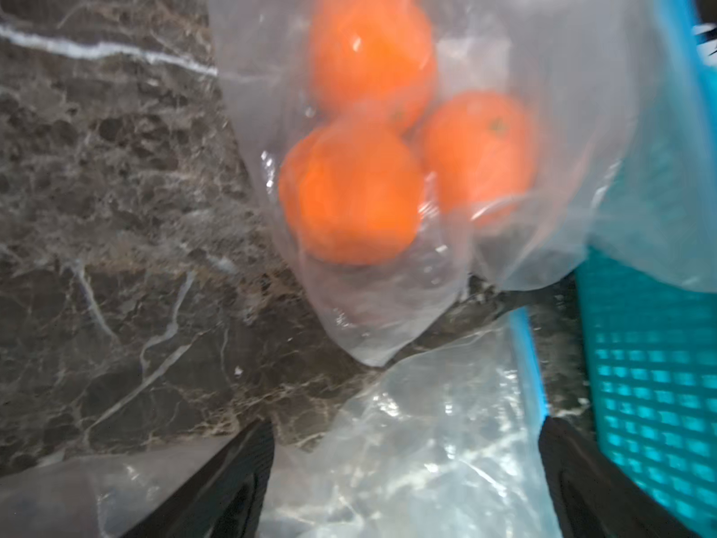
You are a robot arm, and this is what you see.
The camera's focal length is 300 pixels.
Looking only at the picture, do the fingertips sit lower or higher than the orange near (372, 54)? lower
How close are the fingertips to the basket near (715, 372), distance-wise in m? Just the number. 0.158
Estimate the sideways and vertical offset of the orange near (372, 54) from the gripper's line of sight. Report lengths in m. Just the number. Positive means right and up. -0.015, +0.106
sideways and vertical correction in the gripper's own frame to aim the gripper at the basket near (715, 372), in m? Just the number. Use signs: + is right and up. +0.150, -0.021
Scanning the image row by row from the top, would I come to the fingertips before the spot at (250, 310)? no
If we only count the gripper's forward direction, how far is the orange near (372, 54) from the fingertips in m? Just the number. 0.117
